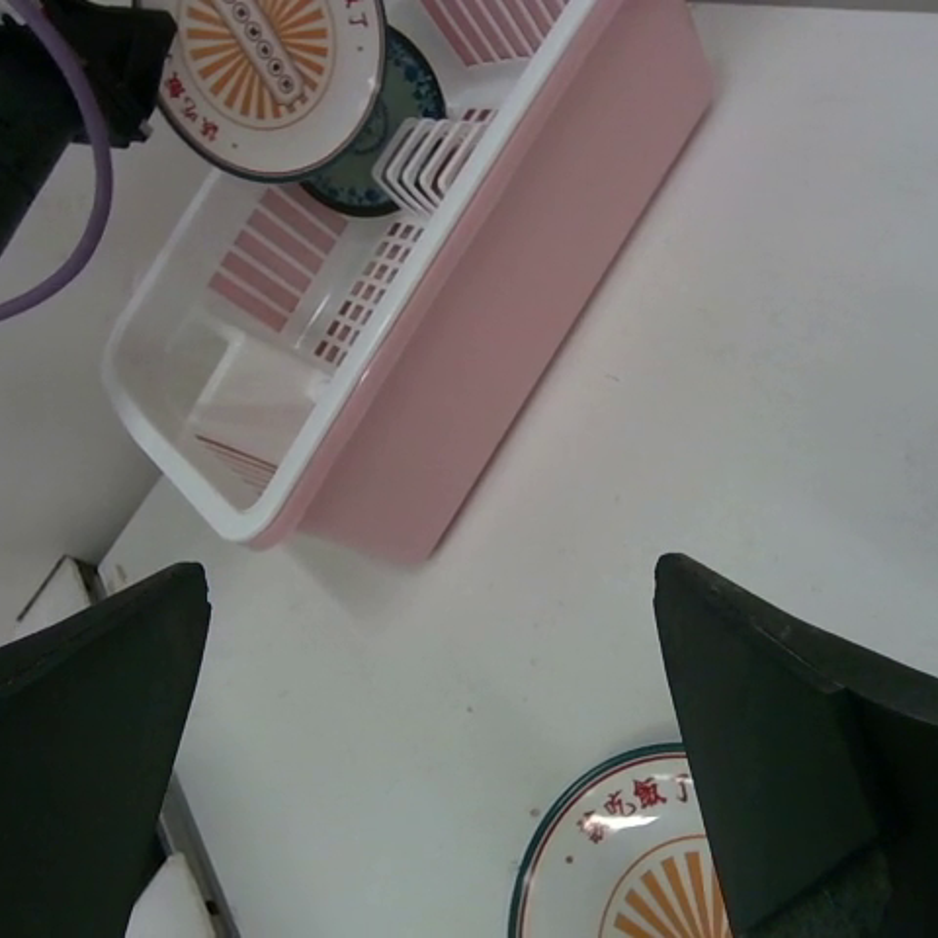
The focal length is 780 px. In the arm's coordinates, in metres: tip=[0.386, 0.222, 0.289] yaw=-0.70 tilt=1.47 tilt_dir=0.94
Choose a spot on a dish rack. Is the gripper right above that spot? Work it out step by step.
Dish rack: pixel (438, 321)
Where the gripper would land: (795, 784)
Error right in the picture ≈ -0.098 m
Error up in the picture ≈ 0.226 m
Picture right, in the arm's axes = (cos(yaw), sin(yaw)) = (cos(-0.70), sin(-0.70)) = (0.765, -0.644)
Picture up, in the arm's axes = (-sin(yaw), cos(yaw)) = (0.644, 0.765)
Move = error right × picture right + error up × picture up = -0.098 × (0.765, -0.644) + 0.226 × (0.644, 0.765) = (0.071, 0.236) m
New position = tip + move = (0.386, 0.222) + (0.071, 0.236) = (0.457, 0.458) m
Distance to move = √(0.071² + 0.236²) = 0.246 m
Lined up (within 0.02 m)? 0.246 ≥ 0.02, so no
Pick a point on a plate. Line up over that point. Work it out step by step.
Plate: pixel (616, 860)
Where the gripper would land: (795, 784)
Error right in the picture ≈ -0.087 m
Error up in the picture ≈ -0.024 m
Picture right, in the arm's axes = (cos(yaw), sin(yaw)) = (cos(-0.70), sin(-0.70)) = (0.765, -0.644)
Picture up, in the arm's axes = (-sin(yaw), cos(yaw)) = (0.644, 0.765)
Move = error right × picture right + error up × picture up = -0.087 × (0.765, -0.644) + (-0.024) × (0.644, 0.765) = (-0.082, 0.038) m
New position = tip + move = (0.386, 0.222) + (-0.082, 0.038) = (0.304, 0.260) m
Distance to move = √((-0.082)² + 0.038²) = 0.090 m
Lined up before the move (within 0.02 m)? 0.090 ≥ 0.02, so no
